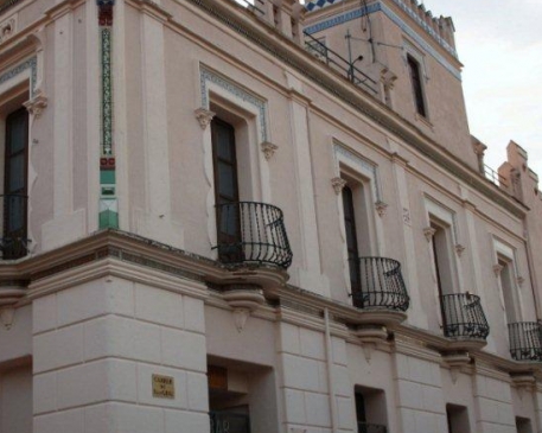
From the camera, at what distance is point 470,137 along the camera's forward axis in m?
25.8

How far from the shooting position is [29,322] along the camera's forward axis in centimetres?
1267

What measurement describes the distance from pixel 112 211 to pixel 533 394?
1495cm

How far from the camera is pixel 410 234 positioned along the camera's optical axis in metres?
19.6

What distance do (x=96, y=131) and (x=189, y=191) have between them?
174cm

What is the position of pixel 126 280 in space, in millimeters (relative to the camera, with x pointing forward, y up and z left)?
(11921, -806, 1820)

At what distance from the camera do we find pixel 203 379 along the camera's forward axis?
12621 millimetres

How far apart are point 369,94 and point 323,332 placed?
5.98m

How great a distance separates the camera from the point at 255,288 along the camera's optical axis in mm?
13700

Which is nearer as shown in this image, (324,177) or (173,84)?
(173,84)

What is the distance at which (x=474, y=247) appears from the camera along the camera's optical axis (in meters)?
22.8

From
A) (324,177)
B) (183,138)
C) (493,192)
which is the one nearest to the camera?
(183,138)

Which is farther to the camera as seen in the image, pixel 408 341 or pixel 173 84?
pixel 408 341

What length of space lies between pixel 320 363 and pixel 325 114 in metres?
4.83

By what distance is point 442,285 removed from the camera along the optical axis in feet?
70.0

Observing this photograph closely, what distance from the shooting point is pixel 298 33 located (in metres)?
17.8

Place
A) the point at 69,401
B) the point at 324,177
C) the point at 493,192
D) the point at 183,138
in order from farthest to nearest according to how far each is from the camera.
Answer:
the point at 493,192 → the point at 324,177 → the point at 183,138 → the point at 69,401

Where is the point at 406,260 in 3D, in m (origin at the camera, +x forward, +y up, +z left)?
(19.09, -0.87, -2.66)

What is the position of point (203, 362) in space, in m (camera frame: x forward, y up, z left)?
(12.73, -1.95, 0.90)

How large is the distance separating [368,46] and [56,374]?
1371 cm

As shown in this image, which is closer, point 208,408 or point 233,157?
point 208,408

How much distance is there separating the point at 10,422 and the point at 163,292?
2.88 metres

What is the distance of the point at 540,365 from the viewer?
76.6 feet
